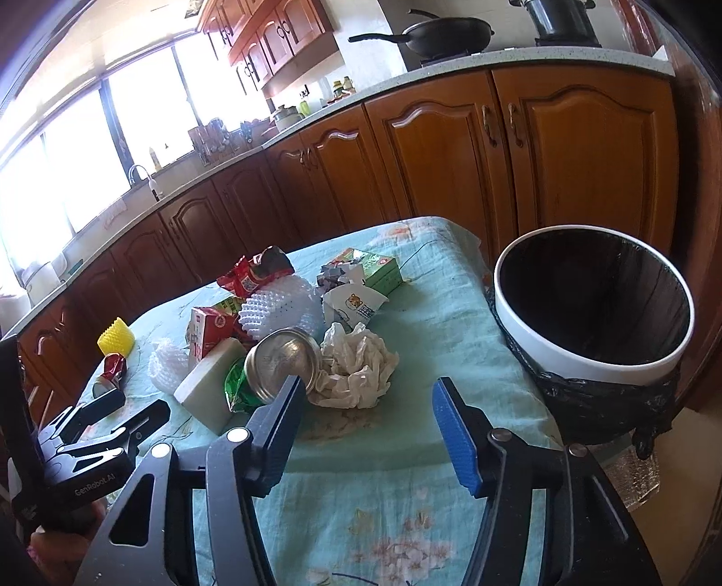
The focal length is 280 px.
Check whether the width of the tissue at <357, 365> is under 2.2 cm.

No

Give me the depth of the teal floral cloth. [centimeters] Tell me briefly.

Roughly 13 cm from the viewpoint.

